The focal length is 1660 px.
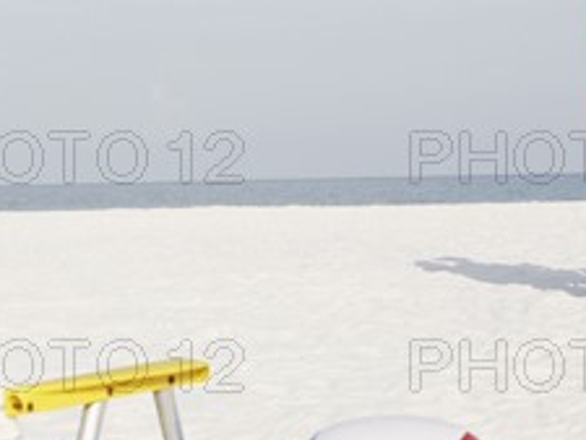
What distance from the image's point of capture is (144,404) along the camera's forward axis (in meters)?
7.63

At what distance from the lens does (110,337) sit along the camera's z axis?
32.6ft

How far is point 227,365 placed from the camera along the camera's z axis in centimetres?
856

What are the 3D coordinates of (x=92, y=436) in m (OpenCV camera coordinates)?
(-0.41, 0.45, 3.39)

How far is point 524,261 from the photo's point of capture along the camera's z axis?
46.7 ft

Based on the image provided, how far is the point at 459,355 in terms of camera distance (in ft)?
28.0

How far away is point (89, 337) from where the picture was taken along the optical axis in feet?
32.6

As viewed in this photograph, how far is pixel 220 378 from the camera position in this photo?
816 cm

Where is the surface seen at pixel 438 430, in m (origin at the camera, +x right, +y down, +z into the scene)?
(0.32, 0.46, 3.67)

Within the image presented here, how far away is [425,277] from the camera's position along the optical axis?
13.0 meters

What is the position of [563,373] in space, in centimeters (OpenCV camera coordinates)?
(125, 71, 784)

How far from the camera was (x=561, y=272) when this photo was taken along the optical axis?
13.0 meters
